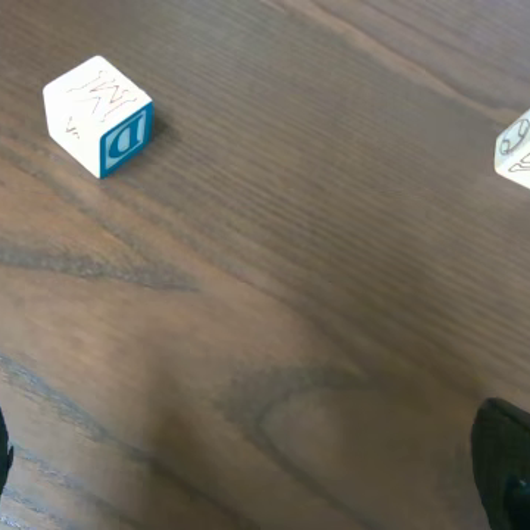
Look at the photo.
lateral offset of the block seen at x=97, y=108 from the gripper fingers? [cm] Round it. Digits only. Count right as positive.
-5
In this picture, how far from the camera is the block seen at x=97, y=108? [cm] Round it. Digits only.
18
Which vertical way does the arm shift, in its camera's picture, to aim straight at the block seen at x=97, y=108?
up
